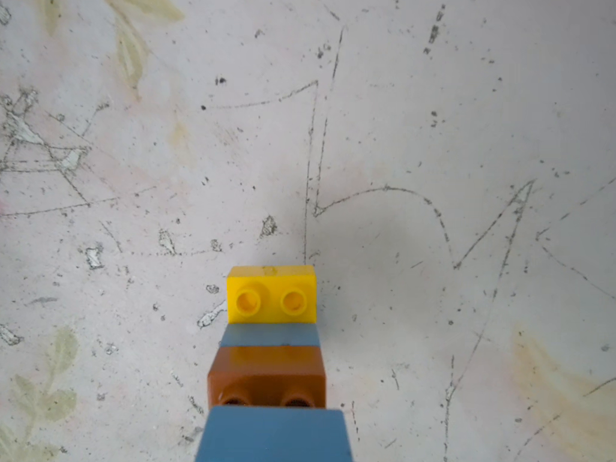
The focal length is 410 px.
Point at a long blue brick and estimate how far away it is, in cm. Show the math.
Pixel: (242, 333)
Endpoints: (223, 334), (318, 334)
Size in pixels = 318 - 223 = 95 px
True size: about 3.1 cm
Depth = focal length * true size / size in pixels = 410 * 3.1 / 95 = 13.4 cm
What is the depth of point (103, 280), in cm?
20.5
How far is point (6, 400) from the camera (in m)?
0.22
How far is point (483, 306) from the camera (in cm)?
19.8
